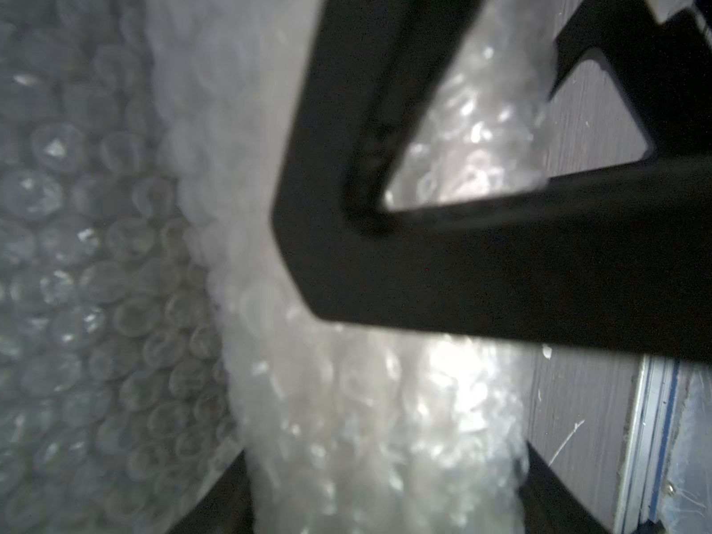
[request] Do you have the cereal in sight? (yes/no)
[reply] No.
[request] the bubble wrap at pixel [39, 232] further than 1.7 in from cam
(yes/no)
[reply] Yes.
[request] In this picture, how far from the camera is point [293, 469] in inches? Digits only.
[reply] 2.5
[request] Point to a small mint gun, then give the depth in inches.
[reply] No small mint gun in view.
